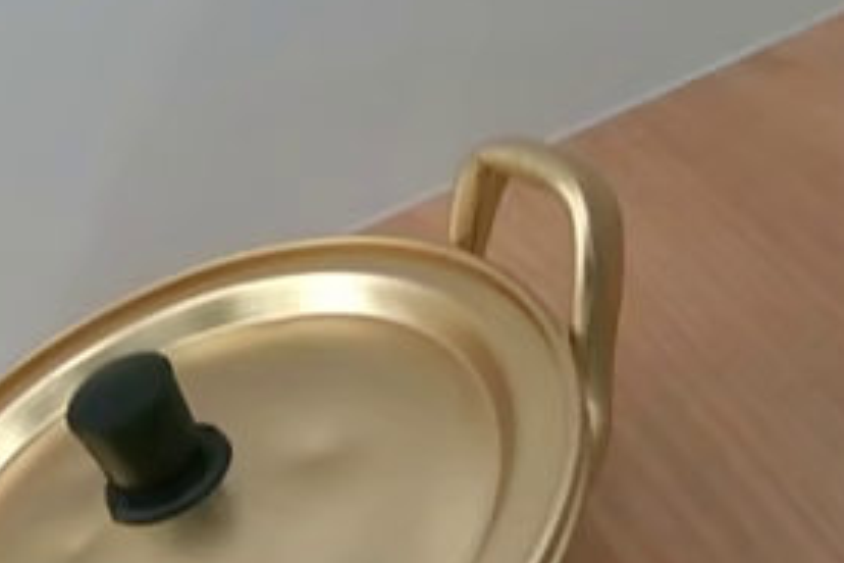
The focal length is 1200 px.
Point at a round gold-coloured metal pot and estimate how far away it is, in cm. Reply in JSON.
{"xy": [417, 417], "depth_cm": 23.5}
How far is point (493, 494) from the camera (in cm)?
21.4
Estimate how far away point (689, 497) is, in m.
0.28
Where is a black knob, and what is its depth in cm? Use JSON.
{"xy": [160, 460], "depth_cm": 22.9}
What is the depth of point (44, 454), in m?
0.28
